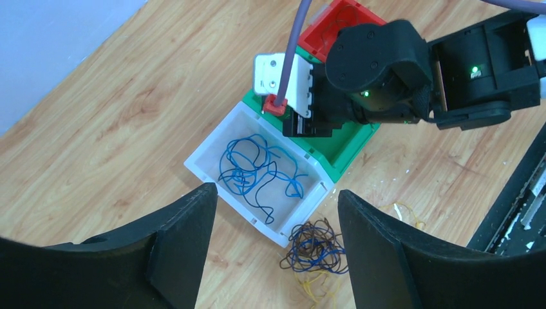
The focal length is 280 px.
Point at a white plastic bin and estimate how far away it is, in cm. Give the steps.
Position in the image: (243, 123)
Edges: (212, 132), (310, 214)
Apparent span = sqrt((310 - 212)^2 + (214 - 132)^2) = 128 px
True span ≈ 18.3 cm
Depth = focal length * true span / apparent span = 280 * 18.3 / 128 = 40.0 cm
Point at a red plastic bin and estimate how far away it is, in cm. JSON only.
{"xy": [346, 14], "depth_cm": 45.2}
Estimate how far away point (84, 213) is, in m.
0.44
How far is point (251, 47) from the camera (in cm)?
50.5
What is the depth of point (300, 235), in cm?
41.3
